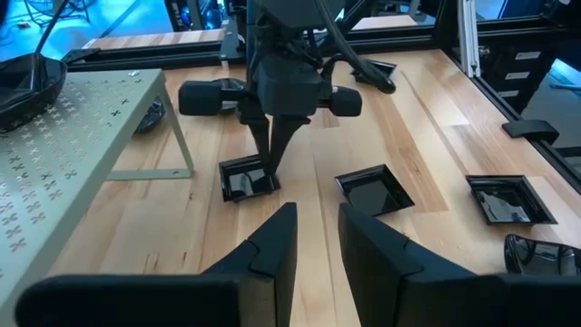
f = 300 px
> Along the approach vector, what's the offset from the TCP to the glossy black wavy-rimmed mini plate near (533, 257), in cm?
11.0
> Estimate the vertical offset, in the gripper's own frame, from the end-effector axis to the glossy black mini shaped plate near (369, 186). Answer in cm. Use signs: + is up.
-7.6
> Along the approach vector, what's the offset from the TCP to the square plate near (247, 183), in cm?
21.7
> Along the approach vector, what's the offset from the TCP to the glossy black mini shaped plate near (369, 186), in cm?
20.0
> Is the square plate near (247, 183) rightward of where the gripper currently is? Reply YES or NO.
NO
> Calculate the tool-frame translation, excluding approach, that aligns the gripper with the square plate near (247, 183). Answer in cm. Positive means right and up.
-6.3, -7.9
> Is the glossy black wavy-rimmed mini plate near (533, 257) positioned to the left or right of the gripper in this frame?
right
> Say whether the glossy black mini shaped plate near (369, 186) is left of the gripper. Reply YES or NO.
NO
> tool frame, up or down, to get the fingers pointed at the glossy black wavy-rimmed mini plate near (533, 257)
down
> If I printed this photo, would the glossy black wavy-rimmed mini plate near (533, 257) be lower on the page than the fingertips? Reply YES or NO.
YES
